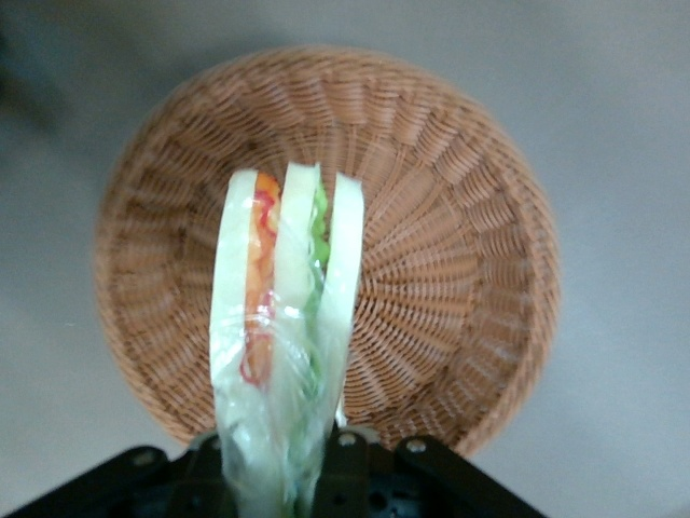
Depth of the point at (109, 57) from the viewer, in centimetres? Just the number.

28.6

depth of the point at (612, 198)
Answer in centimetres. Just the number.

28.4

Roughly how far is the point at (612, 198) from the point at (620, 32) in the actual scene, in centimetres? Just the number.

10.3

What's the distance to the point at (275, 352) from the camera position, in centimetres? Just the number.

11.2

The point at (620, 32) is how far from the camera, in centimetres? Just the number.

26.0

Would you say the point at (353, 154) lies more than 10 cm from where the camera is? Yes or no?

Yes.

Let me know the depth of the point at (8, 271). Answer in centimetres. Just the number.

33.1

